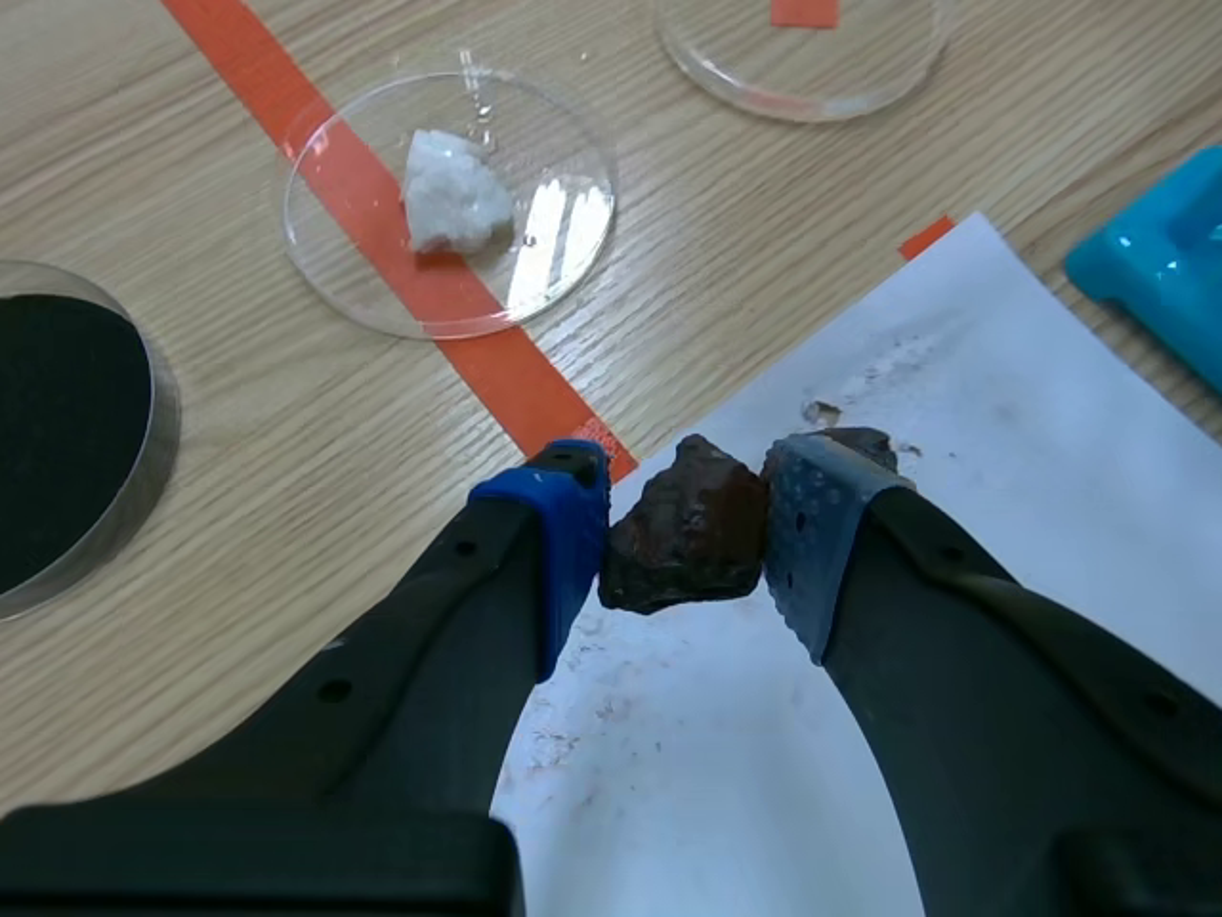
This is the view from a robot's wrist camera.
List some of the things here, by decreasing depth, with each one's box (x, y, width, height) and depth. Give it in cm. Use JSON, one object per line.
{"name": "clear glass petri dish", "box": [655, 0, 300, 122], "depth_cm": 22.9}
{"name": "orange tape strip", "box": [899, 216, 58, 46], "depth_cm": 20.6}
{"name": "clear glass petri dish", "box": [283, 69, 334, 271], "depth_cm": 20.3}
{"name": "white rock", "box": [403, 130, 111, 124], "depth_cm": 19.1}
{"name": "orange tape strip", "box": [162, 0, 474, 480], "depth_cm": 18.6}
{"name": "blue plastic object", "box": [1065, 147, 157, 245], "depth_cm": 18.4}
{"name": "black powder dish", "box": [0, 262, 178, 357], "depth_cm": 17.7}
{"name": "white paper sheet", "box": [493, 216, 729, 701], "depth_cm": 15.7}
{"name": "blue plastic object", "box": [468, 439, 143, 243], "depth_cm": 10.7}

